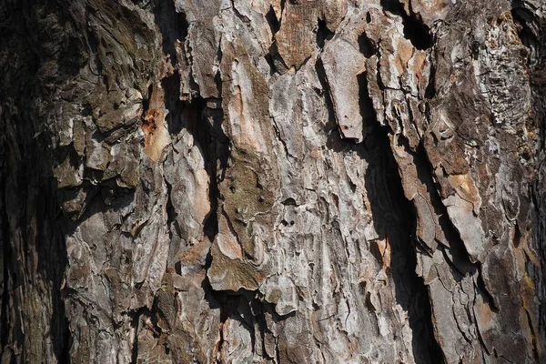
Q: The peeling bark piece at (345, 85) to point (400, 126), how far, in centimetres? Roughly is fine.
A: 6 cm
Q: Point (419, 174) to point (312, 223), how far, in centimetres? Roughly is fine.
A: 9 cm
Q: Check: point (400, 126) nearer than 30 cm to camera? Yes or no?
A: no
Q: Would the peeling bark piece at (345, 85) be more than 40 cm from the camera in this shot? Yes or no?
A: yes
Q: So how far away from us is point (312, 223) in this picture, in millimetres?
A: 695 mm
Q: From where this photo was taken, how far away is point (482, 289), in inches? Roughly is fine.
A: 27 in
